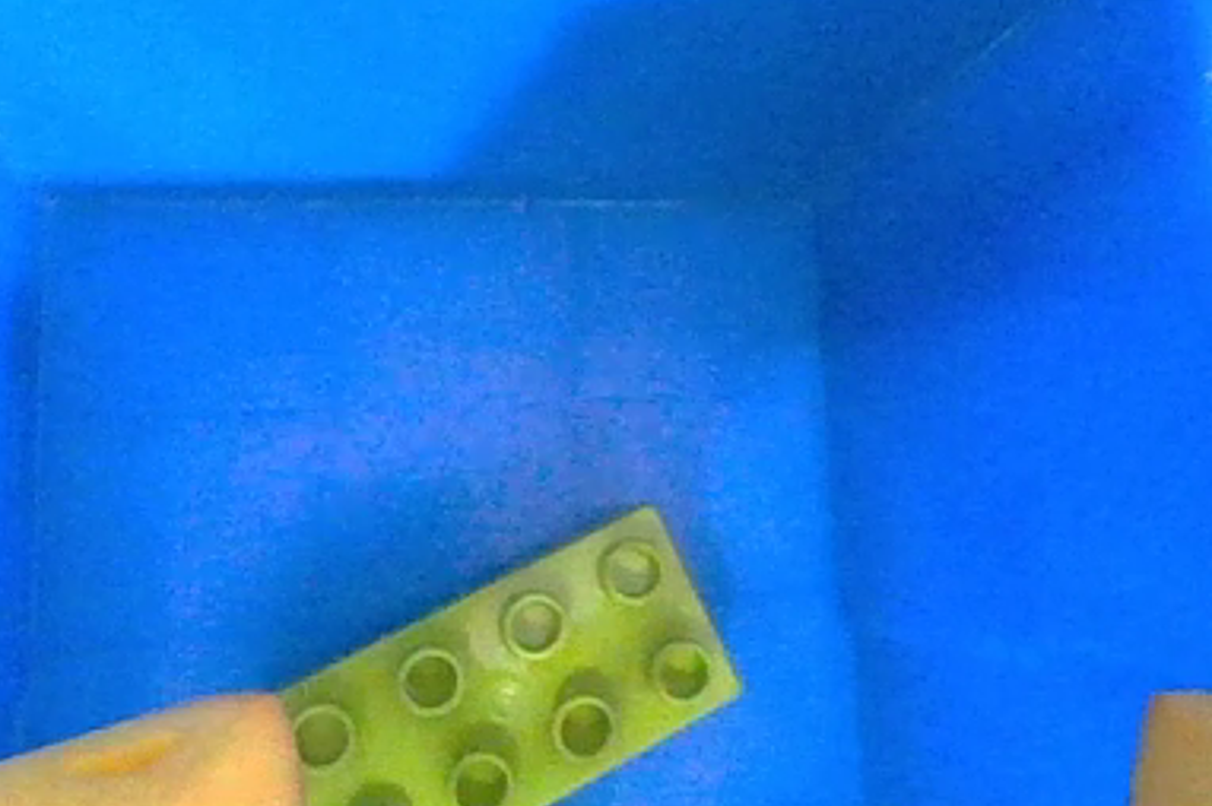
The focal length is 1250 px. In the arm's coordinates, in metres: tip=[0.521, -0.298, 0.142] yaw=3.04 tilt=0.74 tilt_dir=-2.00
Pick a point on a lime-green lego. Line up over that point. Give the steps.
Lime-green lego: at (458, 725)
Where the gripper would land: (532, 686)
Offset right in the image ~ -0.010 m
Offset up in the image ~ -0.005 m
Image right, in the arm's axes = (cos(yaw), sin(yaw)) = (cos(3.04), sin(3.04)) = (-0.995, 0.101)
Image up, in the arm's axes = (-sin(yaw), cos(yaw)) = (-0.101, -0.995)
Move = offset right * image right + offset up * image up = -0.010 * (-0.995, 0.101) + (-0.005) * (-0.101, -0.995) = (0.010, 0.004) m
Goal = tip + move = (0.521, -0.298) + (0.010, 0.004) = (0.531, -0.294) m
Length of the move = sqrt(0.010**2 + 0.004**2) = 0.011 m
Lined up already (within 0.02 m)? 0.011 < 0.02, so yes
